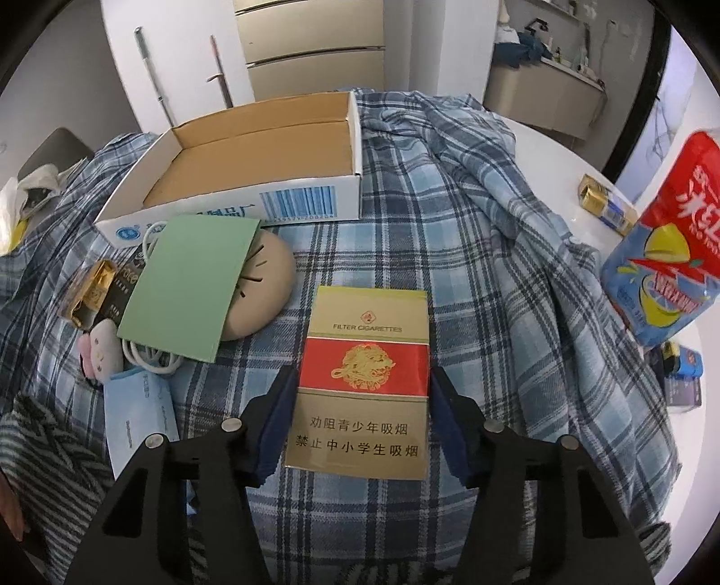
### Determine the distance from the green card at (189, 284) to the blue plaid cloth at (495, 252). (in cm)
roughly 18.7 cm

### Please tell me whether the green card at (189, 284) or the blue mask packet at (140, 414) is farther from the camera.
the green card

### How far do you reckon the beige round plush at (266, 293) is from the spot at (163, 392)? (in cm)
roughly 8.1 cm

### Roughly how far is the spot at (334, 387) from the blue mask packet at (140, 414) in the actual scene? (in cm)
roughly 10.5 cm

